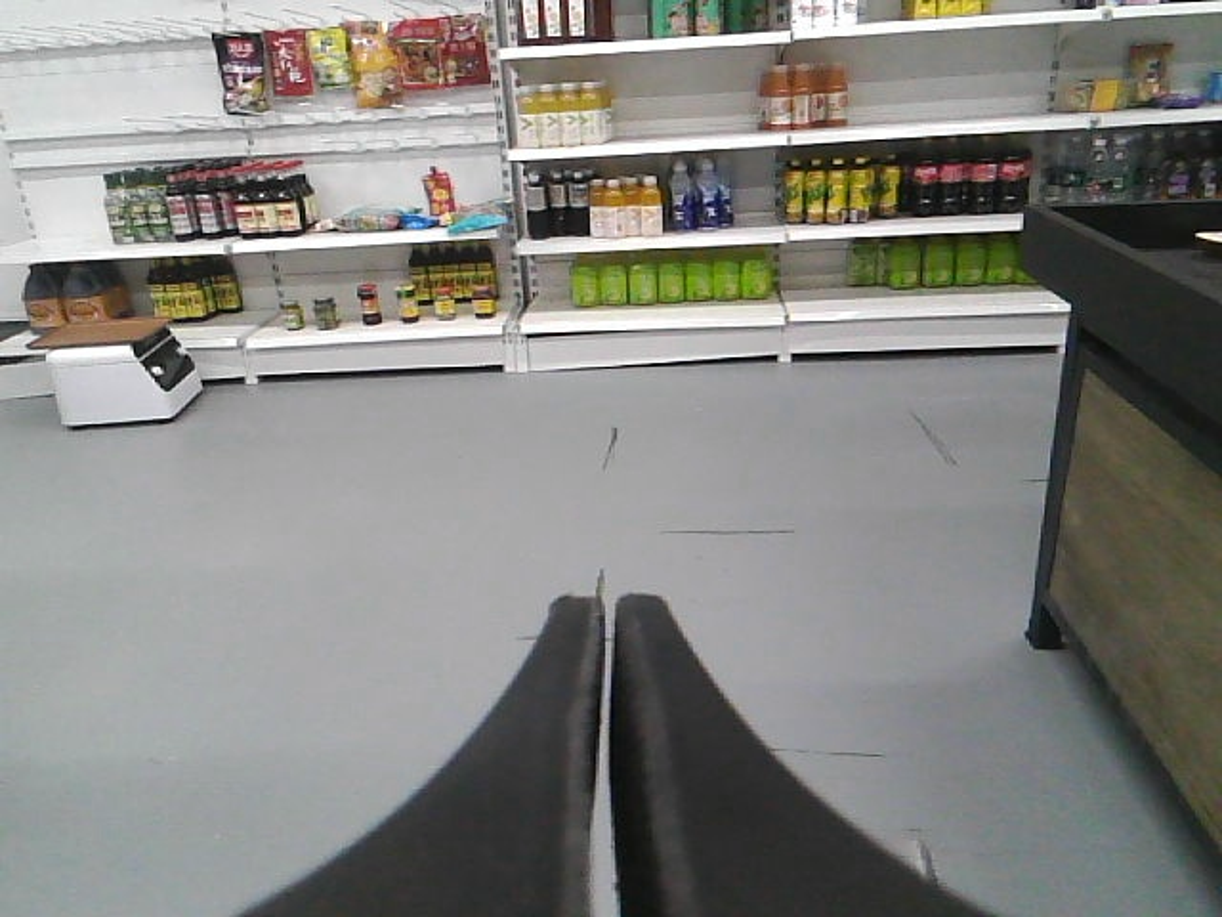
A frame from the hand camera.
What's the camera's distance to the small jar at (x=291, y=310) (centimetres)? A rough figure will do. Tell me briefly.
Looking through the camera, the small jar at (x=291, y=310) is about 330 centimeters away.

